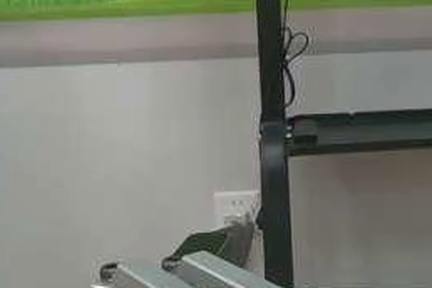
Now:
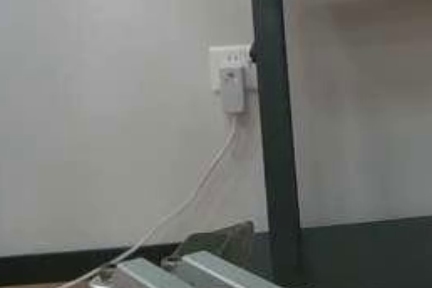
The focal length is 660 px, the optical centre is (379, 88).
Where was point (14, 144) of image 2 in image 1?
[21, 280]
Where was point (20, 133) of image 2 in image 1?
[28, 269]
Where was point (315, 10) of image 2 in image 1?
[318, 159]
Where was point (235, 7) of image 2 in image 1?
[241, 154]
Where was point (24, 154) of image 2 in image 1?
out of view
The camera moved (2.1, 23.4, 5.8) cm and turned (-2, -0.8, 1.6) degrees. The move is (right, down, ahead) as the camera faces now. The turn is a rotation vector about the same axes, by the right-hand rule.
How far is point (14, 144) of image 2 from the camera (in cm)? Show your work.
Match in image 1: (21, 280)
Lens distortion: small
Corrected for the turn = (21, 280) rotated by (2, 0.8, -1.6) degrees = (41, 264)
Shift in y = 264 − 144 = 120 px
Pixels from centre = 264 − 88 = 176 px
Depth = (focal length × move down − pixels from centre × move ahead) / shift = (660 × 23.4 − 176 × 5.8) / 120 = (15444 − 1020.8) / 120 = 14423.2 / 120 = 120.2 cm
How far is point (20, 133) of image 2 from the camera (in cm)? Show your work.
Match in image 1: (28, 269)
Lens distortion: small
Corrected for the turn = (28, 269) rotated by (2, 0.8, -1.6) degrees = (48, 253)
Shift in y = 253 − 133 = 120 px
Pixels from centre = 253 − 88 = 165 px
Depth = (focal length × move down − pixels from centre × move ahead) / shift = (660 × 23.4 − 165 × 5.8) / 120 = (15444 − 957) / 120 = 14487 / 120 = 120.7 cm
